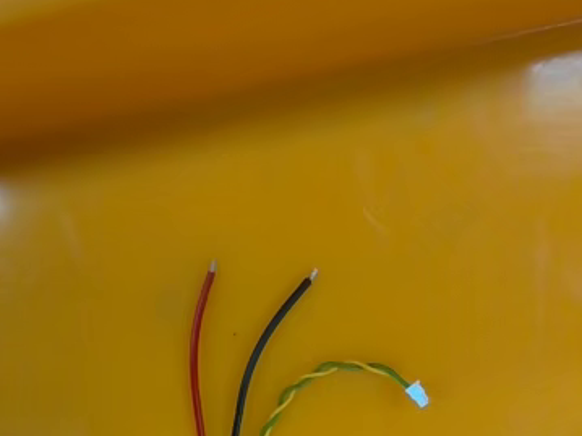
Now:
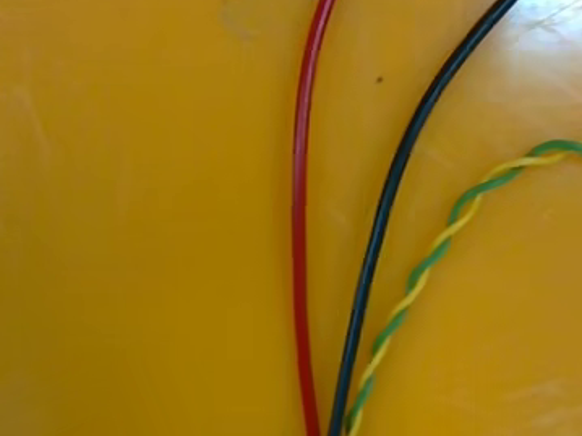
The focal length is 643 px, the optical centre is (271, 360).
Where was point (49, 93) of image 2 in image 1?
[64, 347]
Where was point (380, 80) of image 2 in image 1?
[234, 334]
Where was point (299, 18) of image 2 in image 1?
[189, 307]
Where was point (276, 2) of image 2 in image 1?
[177, 300]
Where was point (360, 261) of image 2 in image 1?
[233, 424]
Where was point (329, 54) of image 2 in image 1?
[207, 323]
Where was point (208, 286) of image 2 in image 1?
out of view
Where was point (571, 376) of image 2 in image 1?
out of view
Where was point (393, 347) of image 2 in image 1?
out of view
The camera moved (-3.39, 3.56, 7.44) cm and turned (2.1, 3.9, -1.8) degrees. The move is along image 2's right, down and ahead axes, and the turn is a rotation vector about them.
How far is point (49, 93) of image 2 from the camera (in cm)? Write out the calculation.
In image 1: (64, 347)
Lens distortion: small
With the camera's turn undone = (64, 347) rotated by (-2.1, -3.9, 1.8) degrees = (15, 363)
Parallax in y = 363 − 93 = 270 px
Pixels from centre = 363 − 360 = 3 px
Depth = (focal length × move down − pixels from centre × move ahead) / parallax = (643 × 3.56 − 3 × 7.44) / 270 = (2289.08 − 22.32) / 270 = 2266.76 / 270 = 8.4 cm
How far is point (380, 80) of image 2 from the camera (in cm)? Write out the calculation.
In image 1: (234, 334)
Lens distortion: small
With the camera's turn undone = (234, 334) rotated by (-2.1, -3.9, 1.8) degrees = (190, 356)
Parallax in y = 356 − 80 = 276 px
Pixels from centre = 356 − 360 = -4 px
Depth = (focal length × move down − pixels from centre × move ahead) / parallax = (643 × 3.56 − (-4) × 7.44) / 276 = (2289.08 − (-29.76)) / 276 = 2318.84 / 276 = 8.4 cm
